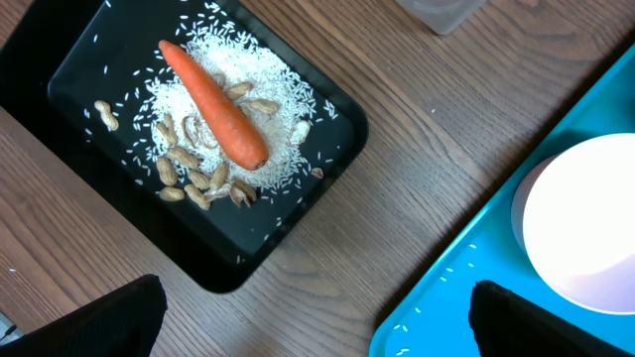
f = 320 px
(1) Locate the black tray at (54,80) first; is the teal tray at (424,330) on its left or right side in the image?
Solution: right
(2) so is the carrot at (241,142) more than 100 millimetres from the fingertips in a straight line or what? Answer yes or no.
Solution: Yes
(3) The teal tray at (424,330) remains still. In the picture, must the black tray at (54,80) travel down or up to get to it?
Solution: down
